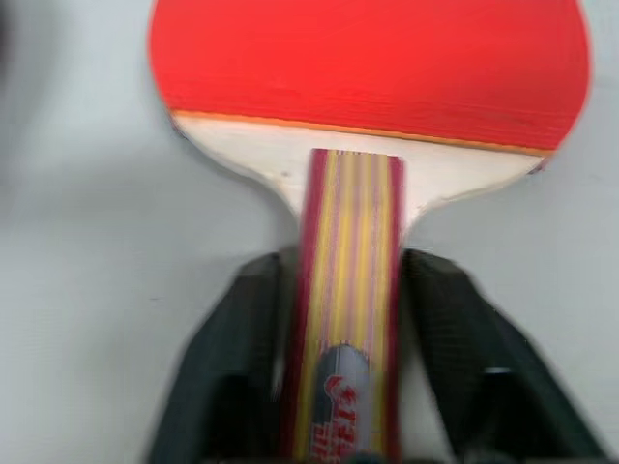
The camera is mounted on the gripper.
The spot at (403,328) further away than the spot at (257,437)? Reply YES or NO.
YES
How far would I have to move to get from the striped handle @ (349,251) to the spot at (257,437) in a straight line (m)? Roughly is fine.
That's roughly 0.04 meters.
Camera distance of the spot at (378,419) (m)? Roughly is fine.
Roughly 0.07 meters from the viewpoint.
